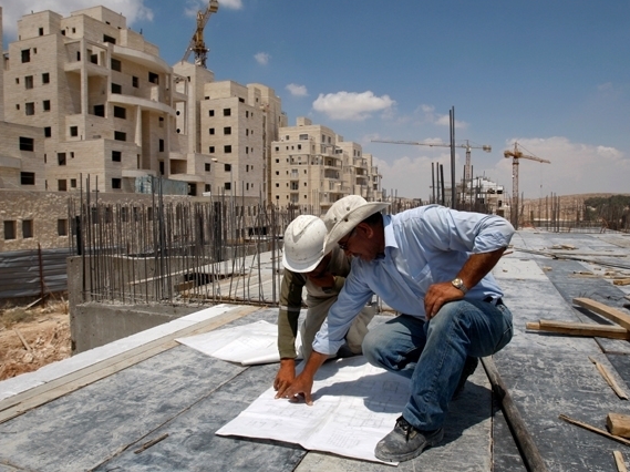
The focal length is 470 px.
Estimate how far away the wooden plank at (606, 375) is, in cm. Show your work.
Edge pixels: (593, 358), (625, 400)
Actual span ≈ 28.7 cm
Span in the image = √((625 - 593)² + (400 - 358)²) = 53 px
Depth = focal length · actual span / span in the image = 470 · 28.7 / 53 = 254.5 cm
